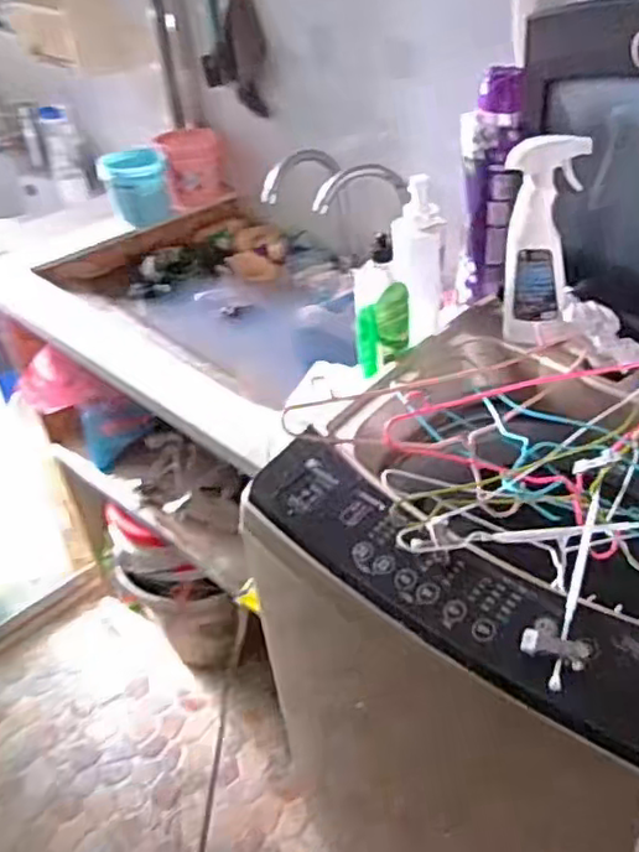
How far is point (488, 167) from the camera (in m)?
1.06
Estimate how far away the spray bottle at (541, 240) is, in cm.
95.1
